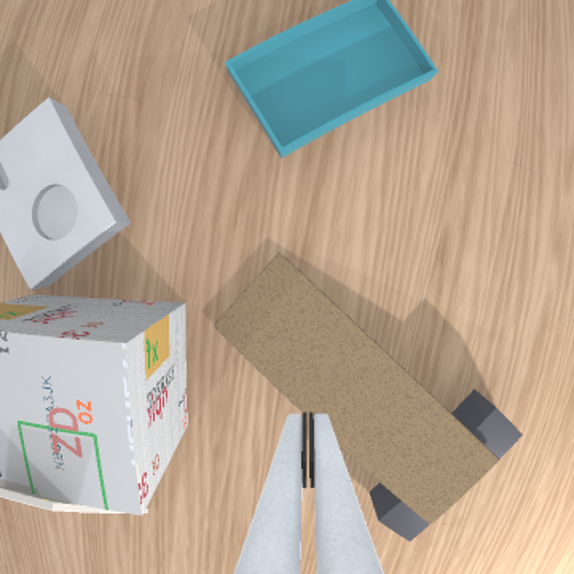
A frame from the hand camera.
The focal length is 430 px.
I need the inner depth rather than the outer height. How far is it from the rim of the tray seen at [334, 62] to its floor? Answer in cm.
1.5 cm
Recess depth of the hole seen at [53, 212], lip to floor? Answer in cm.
0.7 cm
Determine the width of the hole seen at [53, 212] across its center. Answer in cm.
3.5 cm
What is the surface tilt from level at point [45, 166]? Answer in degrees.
0 degrees
